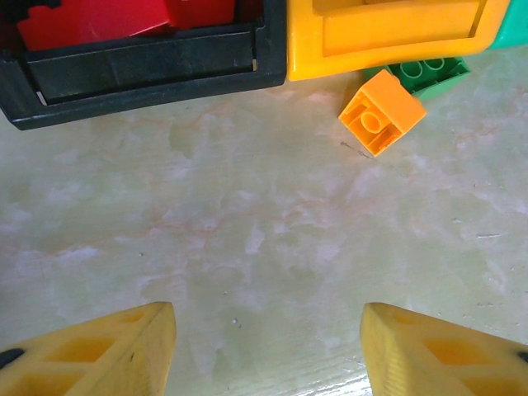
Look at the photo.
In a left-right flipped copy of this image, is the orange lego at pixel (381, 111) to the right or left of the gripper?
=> Left
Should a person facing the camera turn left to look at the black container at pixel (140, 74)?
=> No
